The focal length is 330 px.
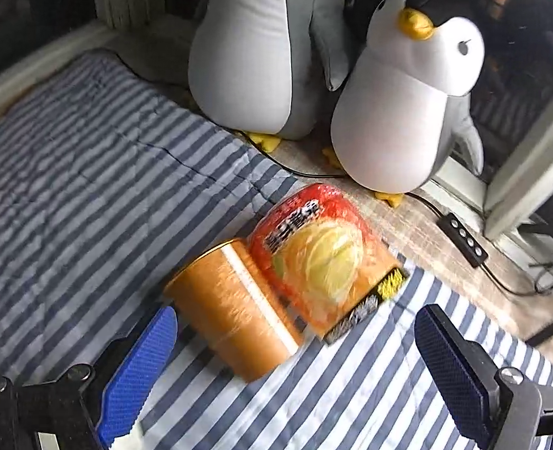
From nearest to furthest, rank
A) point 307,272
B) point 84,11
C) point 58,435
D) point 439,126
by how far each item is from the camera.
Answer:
1. point 58,435
2. point 307,272
3. point 439,126
4. point 84,11

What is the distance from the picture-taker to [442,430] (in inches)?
8.39

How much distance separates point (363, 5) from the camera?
28.8 centimetres

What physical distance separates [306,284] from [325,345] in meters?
0.075

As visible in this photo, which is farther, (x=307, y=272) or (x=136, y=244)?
(x=136, y=244)

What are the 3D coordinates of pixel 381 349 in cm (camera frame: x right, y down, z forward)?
(8.8, 10.6, 25.2)

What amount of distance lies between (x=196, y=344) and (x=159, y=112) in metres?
0.274

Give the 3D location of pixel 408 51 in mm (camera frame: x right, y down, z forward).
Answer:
(103, -137, 215)

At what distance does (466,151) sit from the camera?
25.9 cm

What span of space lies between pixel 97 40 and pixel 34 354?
56.5 centimetres

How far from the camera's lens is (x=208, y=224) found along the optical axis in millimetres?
299

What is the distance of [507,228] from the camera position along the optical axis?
0.325m

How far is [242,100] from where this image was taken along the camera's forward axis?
330mm

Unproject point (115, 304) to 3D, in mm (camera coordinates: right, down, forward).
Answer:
(-139, 69, 252)

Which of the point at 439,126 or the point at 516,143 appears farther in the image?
the point at 516,143

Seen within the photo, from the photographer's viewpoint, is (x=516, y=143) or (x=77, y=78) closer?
(x=516, y=143)

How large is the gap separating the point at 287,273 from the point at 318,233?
33mm

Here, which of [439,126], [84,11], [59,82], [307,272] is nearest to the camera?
[307,272]

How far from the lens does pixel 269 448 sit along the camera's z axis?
0.673 feet

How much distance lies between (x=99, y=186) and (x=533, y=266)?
508mm

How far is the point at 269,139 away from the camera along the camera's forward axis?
0.364 meters

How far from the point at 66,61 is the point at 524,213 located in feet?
2.499

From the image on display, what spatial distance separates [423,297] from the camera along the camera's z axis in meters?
0.276
